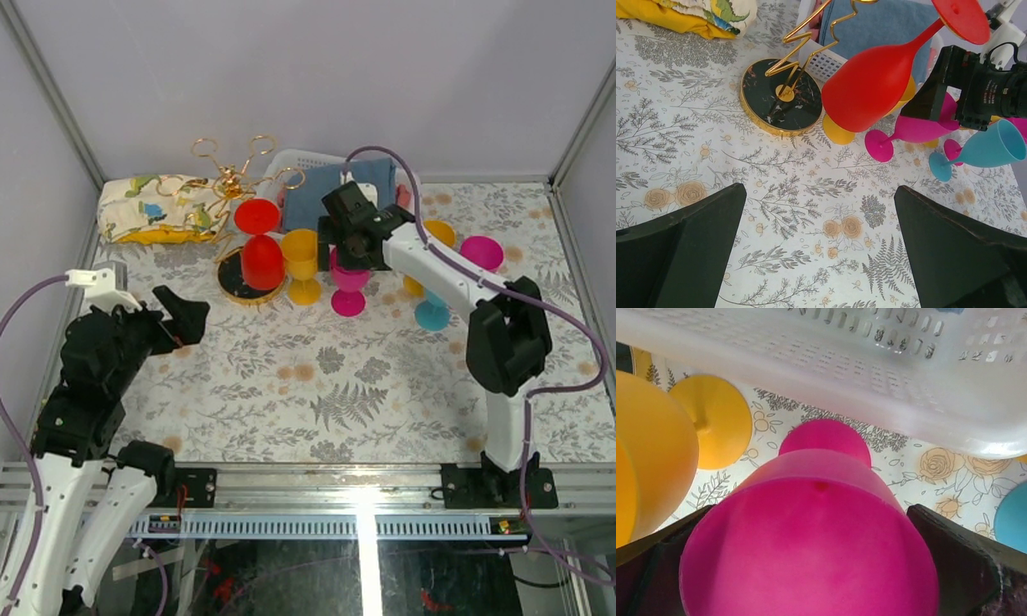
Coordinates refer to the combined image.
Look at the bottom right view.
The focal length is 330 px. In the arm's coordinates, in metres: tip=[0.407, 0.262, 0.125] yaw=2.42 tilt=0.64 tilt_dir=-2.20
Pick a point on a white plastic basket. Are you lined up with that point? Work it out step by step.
White plastic basket: at (821, 340)
Where the gripper would land if lowered straight down: (825, 459)
Error right in the image: about -0.003 m
Error up in the image: about 0.088 m
Image right, in the arm's axes = (cos(yaw), sin(yaw)) = (cos(2.42), sin(2.42)) = (-0.751, 0.661)
Image up, in the arm's axes = (-sin(yaw), cos(yaw)) = (-0.661, -0.751)
Move = error right * image right + error up * image up = -0.003 * (-0.751, 0.661) + 0.088 * (-0.661, -0.751) = (-0.056, -0.068) m
Target = tip + move = (0.407, 0.262) + (-0.056, -0.068) = (0.351, 0.194) m
Length of the move = sqrt((-0.056)^2 + (-0.068)^2) = 0.088 m
Lined up (within 0.02 m)? 0.088 >= 0.02, so no
